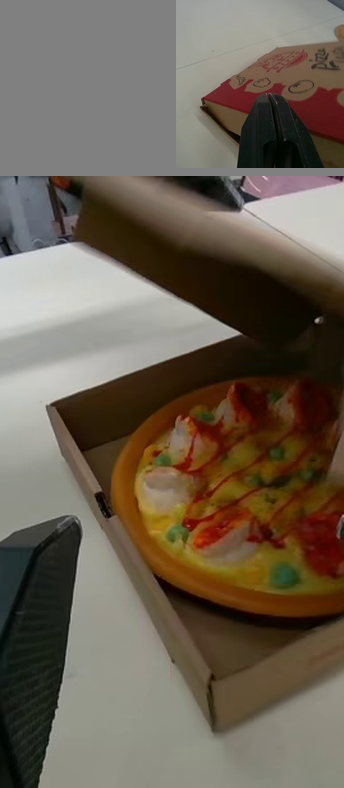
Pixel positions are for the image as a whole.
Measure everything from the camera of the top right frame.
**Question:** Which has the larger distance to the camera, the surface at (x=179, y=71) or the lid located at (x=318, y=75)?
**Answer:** The surface at (x=179, y=71) is the more distant one.

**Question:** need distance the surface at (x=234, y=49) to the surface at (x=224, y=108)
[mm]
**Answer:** Roughly 189 mm.

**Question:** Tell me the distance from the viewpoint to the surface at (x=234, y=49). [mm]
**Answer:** About 302 mm from the camera.

